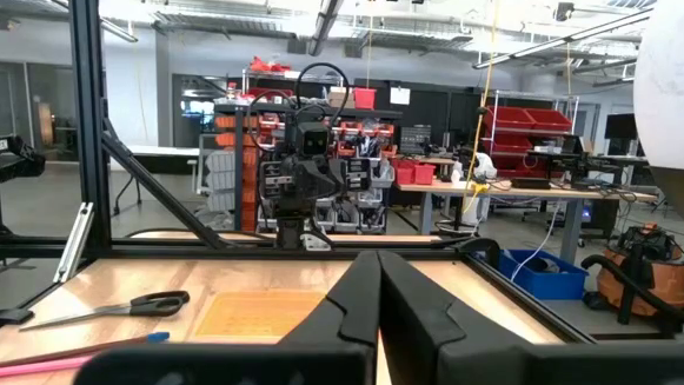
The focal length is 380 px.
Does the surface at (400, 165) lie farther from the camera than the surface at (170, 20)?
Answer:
No.
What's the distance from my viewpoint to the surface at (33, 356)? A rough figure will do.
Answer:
Around 0.4 meters.
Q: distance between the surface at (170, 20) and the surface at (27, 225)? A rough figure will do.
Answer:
Around 3.1 meters.
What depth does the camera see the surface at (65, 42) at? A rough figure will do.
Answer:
Around 4.6 meters.
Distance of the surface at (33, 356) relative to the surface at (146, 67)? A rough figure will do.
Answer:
Around 5.1 meters.
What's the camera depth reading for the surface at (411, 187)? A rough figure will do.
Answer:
Around 2.3 meters.
